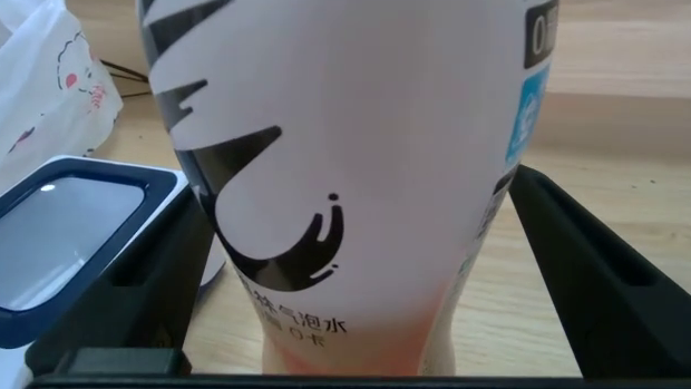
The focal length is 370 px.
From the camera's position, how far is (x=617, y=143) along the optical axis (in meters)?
0.32

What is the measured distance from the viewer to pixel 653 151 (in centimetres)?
30.9

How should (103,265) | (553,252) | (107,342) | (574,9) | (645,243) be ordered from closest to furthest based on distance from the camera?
1. (107,342)
2. (553,252)
3. (103,265)
4. (645,243)
5. (574,9)

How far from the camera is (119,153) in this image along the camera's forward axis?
14.46 inches

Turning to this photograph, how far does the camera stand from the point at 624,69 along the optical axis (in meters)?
0.37

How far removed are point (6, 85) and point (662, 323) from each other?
0.35 m

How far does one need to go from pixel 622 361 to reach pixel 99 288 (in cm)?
10.6

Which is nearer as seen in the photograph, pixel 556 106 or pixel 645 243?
pixel 645 243

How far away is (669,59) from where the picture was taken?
0.36 metres

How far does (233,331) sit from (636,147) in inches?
13.86

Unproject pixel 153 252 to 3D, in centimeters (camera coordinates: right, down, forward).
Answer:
(-4.5, 1.3, 8.4)

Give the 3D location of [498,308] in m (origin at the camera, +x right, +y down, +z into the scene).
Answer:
(0.083, 0.061, 0.197)

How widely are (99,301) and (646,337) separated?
103mm

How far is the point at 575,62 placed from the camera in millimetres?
379

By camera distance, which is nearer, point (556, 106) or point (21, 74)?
point (21, 74)

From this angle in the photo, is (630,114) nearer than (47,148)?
No

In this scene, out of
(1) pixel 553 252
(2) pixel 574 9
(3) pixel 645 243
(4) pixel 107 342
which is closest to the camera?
(4) pixel 107 342

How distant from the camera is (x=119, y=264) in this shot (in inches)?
3.09

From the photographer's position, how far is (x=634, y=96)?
0.38 meters

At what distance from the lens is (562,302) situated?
0.308 feet

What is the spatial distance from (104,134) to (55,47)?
9.9 cm

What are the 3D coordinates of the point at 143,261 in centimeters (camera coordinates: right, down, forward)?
(-4.6, 1.5, 8.2)
